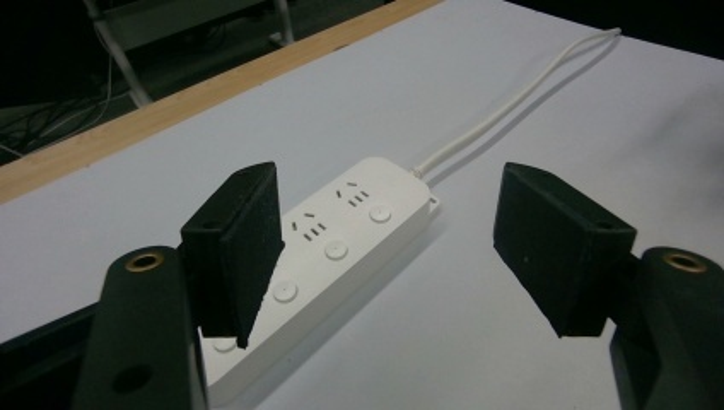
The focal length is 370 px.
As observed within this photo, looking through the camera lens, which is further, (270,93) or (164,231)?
(270,93)

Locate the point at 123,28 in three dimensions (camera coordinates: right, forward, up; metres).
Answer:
(-0.953, 1.469, 0.708)

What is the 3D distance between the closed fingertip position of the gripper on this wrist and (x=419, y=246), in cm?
17.7

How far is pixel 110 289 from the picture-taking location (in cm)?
6.6

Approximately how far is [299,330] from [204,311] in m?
0.161

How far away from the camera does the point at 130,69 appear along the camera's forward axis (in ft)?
5.007

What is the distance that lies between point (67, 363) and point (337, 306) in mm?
193

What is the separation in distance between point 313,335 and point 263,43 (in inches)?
85.36

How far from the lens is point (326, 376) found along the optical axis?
0.223m

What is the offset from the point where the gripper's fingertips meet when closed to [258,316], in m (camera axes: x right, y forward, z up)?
(-0.071, 0.106, -0.064)

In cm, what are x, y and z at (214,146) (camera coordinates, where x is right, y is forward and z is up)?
(-15.2, 38.0, 6.1)

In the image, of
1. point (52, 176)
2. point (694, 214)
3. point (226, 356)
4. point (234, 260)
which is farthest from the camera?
point (52, 176)

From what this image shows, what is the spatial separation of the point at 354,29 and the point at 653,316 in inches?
23.61

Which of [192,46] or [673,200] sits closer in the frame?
[673,200]

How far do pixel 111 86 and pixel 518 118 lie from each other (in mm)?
1902

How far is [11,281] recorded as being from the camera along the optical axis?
0.929 feet

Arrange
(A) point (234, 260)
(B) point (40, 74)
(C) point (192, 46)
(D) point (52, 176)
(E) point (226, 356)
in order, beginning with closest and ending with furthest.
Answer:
(A) point (234, 260)
(E) point (226, 356)
(D) point (52, 176)
(B) point (40, 74)
(C) point (192, 46)

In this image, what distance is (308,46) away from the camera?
0.551m

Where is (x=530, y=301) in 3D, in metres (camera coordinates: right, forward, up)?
(0.113, 0.248, -0.064)

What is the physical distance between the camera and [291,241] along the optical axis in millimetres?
254

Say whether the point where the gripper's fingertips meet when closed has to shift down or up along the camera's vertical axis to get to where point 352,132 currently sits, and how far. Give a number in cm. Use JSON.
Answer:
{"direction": "up", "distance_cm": 7.7}

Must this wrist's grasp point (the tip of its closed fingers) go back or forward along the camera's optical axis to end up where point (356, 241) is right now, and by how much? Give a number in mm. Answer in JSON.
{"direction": "forward", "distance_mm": 140}

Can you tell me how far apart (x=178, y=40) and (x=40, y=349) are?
2398 millimetres

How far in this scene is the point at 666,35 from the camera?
53.5 cm

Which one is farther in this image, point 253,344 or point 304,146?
point 304,146

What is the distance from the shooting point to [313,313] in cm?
23.3

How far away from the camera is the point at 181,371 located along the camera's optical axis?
0.051 meters
